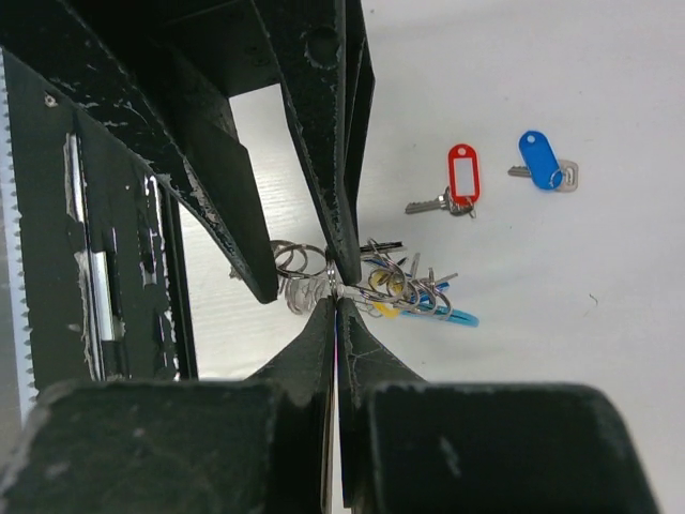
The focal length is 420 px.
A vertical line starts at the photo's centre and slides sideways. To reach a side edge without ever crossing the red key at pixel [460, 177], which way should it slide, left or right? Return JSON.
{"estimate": "left"}

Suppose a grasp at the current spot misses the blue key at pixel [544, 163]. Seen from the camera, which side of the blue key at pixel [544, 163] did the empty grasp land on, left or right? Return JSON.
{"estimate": "left"}

